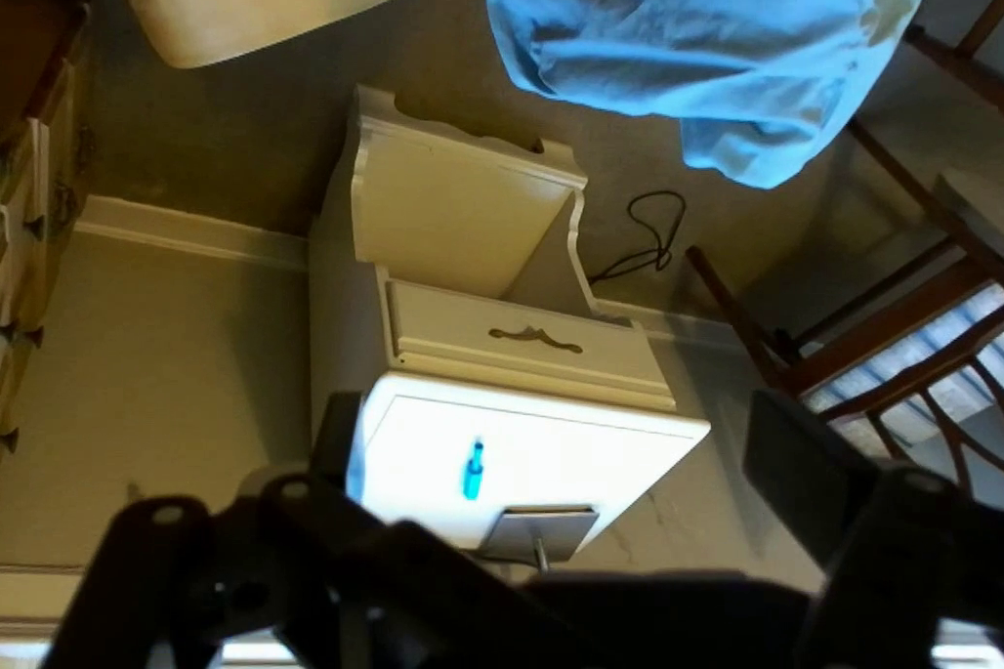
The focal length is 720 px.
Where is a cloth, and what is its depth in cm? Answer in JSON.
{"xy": [738, 50], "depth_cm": 41.9}
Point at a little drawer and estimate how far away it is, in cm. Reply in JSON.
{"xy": [452, 325], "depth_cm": 91.6}
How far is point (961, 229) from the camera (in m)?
1.292
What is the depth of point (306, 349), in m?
1.292
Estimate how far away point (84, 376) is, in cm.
107.3
